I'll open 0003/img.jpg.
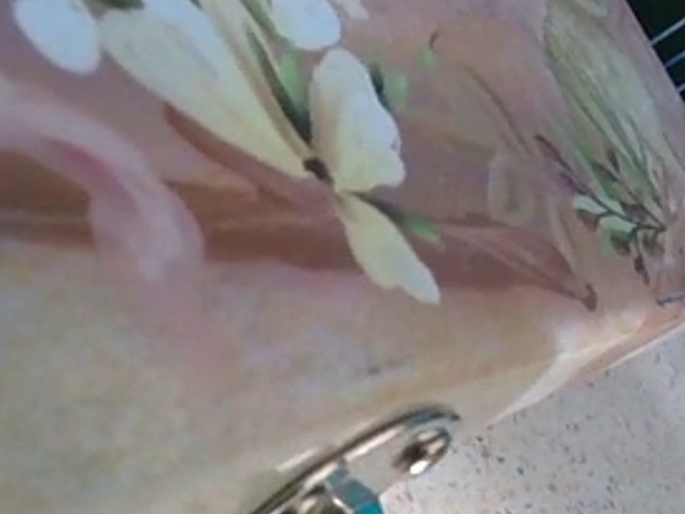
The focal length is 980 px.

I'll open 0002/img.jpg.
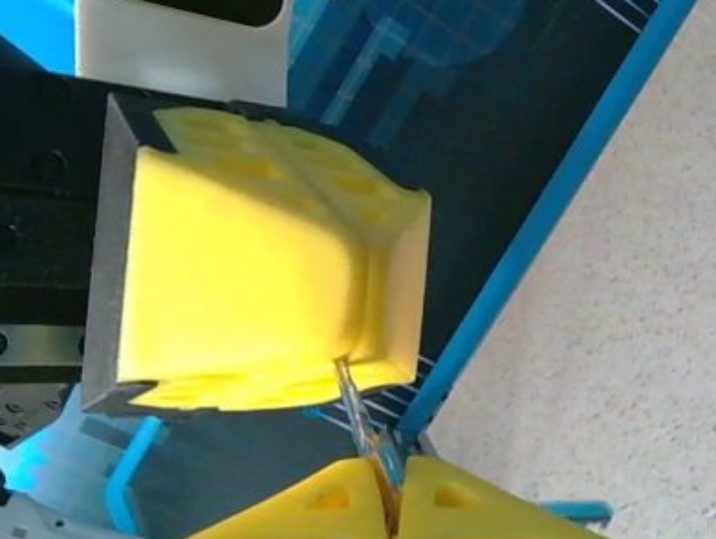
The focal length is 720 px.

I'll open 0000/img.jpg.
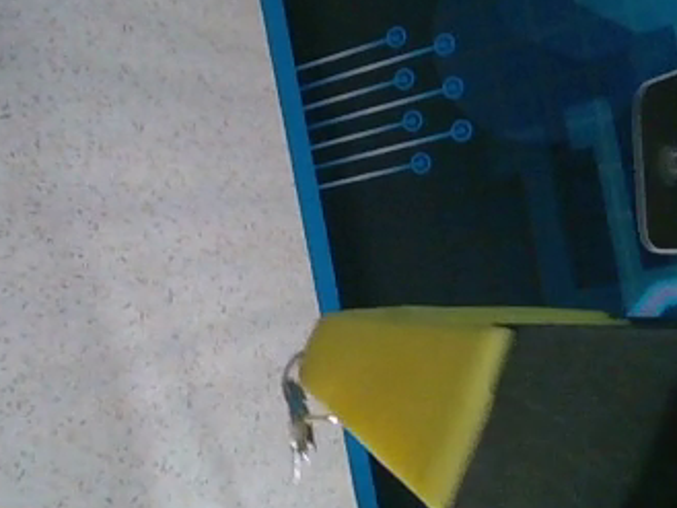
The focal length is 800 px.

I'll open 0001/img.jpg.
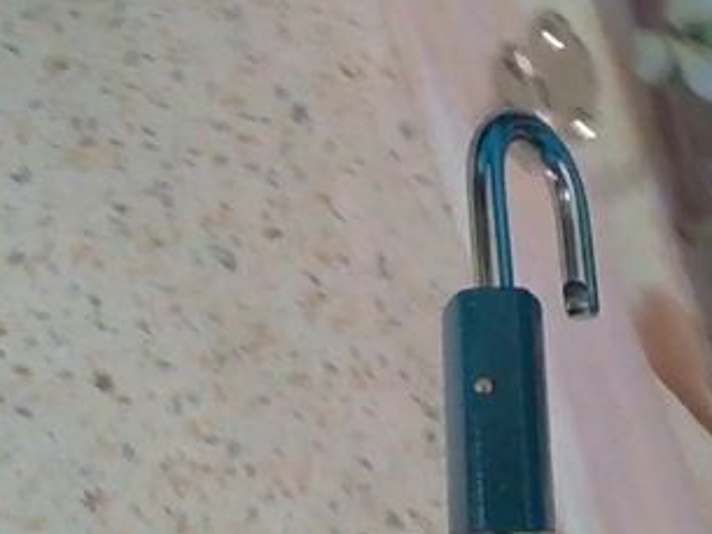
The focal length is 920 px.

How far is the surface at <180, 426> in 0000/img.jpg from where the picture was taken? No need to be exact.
The depth is 47 centimeters.
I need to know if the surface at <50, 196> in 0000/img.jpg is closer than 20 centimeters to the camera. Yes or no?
no
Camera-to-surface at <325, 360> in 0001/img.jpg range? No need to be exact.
It's 21 centimeters away.
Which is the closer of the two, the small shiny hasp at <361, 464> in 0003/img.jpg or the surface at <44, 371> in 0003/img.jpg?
The surface at <44, 371> in 0003/img.jpg is closer to the camera.
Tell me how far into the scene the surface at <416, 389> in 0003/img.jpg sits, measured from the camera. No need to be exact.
Estimated at 8 centimeters.
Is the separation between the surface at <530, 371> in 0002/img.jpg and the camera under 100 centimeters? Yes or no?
yes
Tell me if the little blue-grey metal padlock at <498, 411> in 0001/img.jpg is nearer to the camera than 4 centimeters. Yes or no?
no
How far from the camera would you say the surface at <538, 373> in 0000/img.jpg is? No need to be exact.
Around 15 centimeters.
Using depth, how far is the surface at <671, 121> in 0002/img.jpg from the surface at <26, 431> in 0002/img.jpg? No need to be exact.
Roughly 56 centimeters.
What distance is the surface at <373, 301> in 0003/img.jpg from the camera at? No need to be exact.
It's roughly 8 centimeters from the lens.
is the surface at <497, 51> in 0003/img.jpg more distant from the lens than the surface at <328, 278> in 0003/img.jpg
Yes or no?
yes
